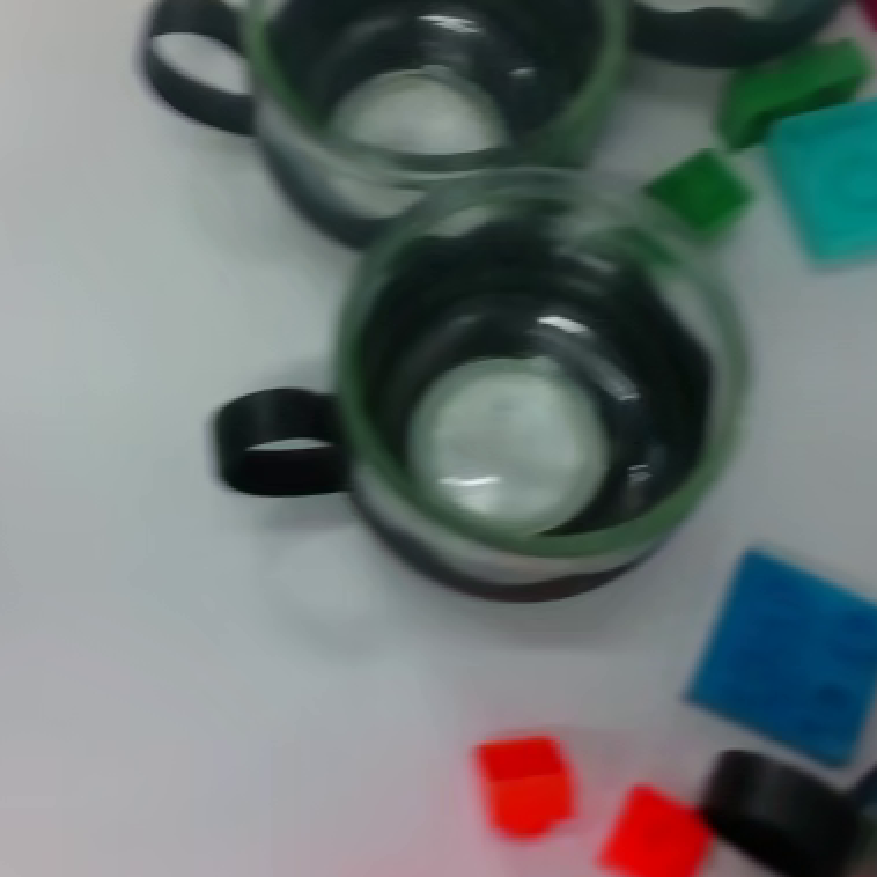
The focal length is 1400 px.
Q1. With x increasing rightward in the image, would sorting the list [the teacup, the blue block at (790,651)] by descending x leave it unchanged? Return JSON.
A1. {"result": "no"}

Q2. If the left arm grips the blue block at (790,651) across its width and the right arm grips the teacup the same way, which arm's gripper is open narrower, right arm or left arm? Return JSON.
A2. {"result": "left arm"}

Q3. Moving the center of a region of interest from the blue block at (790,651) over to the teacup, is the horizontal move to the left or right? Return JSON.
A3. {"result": "left"}

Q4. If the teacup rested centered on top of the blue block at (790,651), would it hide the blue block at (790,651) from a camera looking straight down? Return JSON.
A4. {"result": "yes"}

